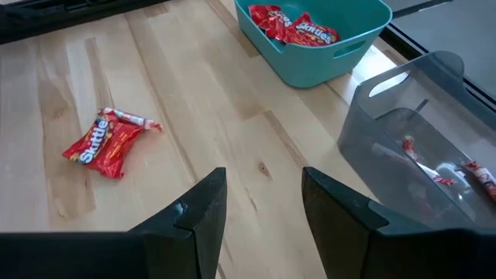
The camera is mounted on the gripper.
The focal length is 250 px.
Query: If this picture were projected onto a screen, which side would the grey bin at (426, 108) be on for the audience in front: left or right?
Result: Right
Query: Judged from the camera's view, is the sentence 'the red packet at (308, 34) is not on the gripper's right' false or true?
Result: False
